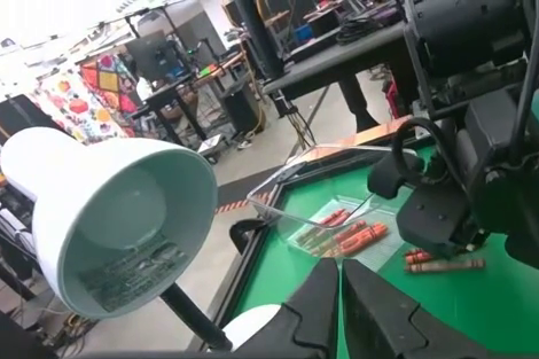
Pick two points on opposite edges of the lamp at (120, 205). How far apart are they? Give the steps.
True size ≈ 12.4 cm
Edge pixels: (109, 317), (128, 139)
Apparent size = √((128 − 109)² + (317 − 139)²) = 179 px
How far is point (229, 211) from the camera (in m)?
2.975
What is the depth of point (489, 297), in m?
0.360
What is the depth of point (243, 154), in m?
4.018
